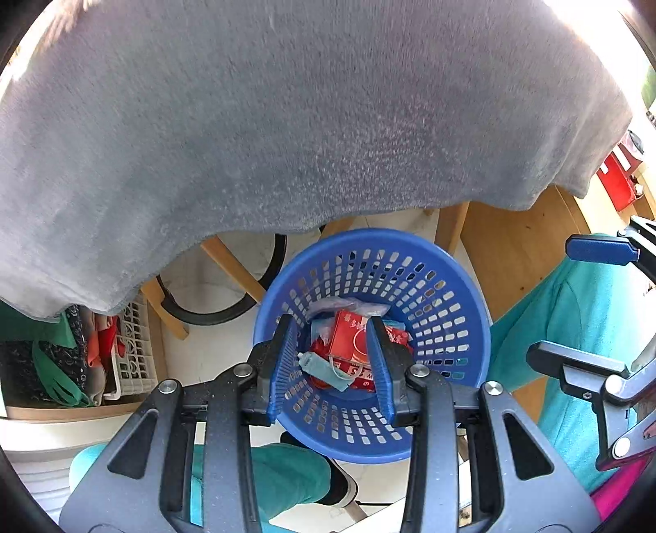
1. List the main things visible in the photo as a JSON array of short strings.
["grey fleece cloth", "blue slotted basket", "red packaging", "white plastic basket", "dark gripper with blue pads", "teal trousers", "wooden legs", "black shoe"]
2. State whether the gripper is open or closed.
The gripper is open.
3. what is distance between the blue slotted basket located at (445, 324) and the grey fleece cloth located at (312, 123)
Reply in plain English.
The blue slotted basket located at (445, 324) and the grey fleece cloth located at (312, 123) are 11.5 in apart.
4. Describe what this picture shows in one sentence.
A gripper with blue pads is held above a blue slotted basket containing red packaging and other items, with a large grey fleece cloth beyond it and a person in teal trousers nearby.
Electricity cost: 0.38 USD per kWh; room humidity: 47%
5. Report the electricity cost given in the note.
0.38 USD per kWh
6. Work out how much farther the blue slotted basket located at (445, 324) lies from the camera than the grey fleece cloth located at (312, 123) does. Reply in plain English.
The blue slotted basket located at (445, 324) is farther from the camera than the grey fleece cloth located at (312, 123) by 8.0 in.
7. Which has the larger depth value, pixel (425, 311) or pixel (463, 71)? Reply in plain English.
Given pixel (425, 311) and pixel (463, 71), the farther one from the lens is pixel (425, 311).
